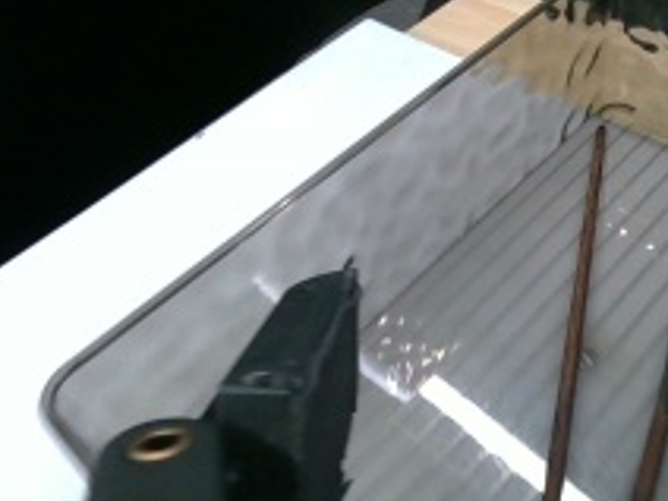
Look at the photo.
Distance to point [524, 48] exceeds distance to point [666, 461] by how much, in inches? around 2.2 inches
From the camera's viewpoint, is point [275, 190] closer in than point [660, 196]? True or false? false
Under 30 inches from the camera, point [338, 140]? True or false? true
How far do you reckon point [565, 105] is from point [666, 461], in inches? around 6.3 inches
